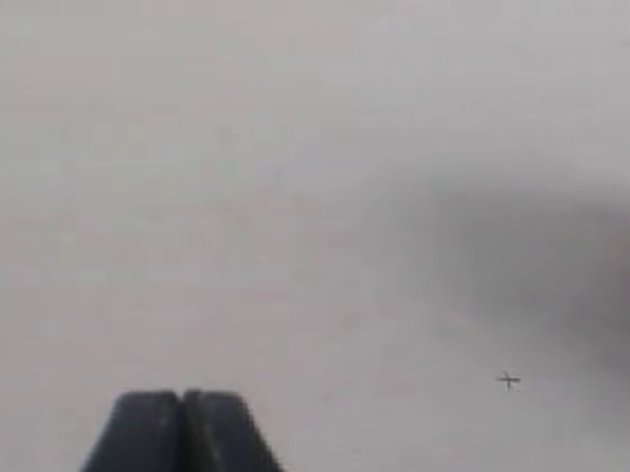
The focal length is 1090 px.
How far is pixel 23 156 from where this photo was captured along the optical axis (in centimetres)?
46.8

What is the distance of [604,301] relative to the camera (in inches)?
19.91

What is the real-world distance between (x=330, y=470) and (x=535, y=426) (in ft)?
0.297

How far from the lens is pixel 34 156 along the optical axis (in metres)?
0.470

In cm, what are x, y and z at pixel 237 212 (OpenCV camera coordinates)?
(-3.4, -1.0, 48.0)

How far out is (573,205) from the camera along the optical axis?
558 mm

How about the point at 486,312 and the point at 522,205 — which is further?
the point at 522,205

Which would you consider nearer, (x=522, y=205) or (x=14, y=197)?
(x=14, y=197)

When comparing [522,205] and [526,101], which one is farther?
[526,101]

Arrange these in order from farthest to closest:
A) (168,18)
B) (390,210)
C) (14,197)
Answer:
(168,18), (390,210), (14,197)

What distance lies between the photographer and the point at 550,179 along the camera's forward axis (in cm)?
57.2

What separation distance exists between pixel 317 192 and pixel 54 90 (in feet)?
0.443

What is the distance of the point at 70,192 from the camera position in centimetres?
45.9

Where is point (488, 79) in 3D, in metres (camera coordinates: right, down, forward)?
(0.097, -0.089, 0.634)

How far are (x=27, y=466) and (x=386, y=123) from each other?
286mm

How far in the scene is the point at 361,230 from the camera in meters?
0.496

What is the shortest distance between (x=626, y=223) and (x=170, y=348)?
25.7 centimetres

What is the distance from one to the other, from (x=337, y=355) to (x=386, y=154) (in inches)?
5.76

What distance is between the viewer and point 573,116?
62.6cm

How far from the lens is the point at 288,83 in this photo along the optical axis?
1.886ft

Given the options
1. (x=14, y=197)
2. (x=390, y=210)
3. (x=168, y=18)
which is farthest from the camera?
(x=168, y=18)

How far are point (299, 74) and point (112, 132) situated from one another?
0.126 meters

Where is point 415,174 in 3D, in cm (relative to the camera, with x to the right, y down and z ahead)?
(4.8, -3.0, 54.1)
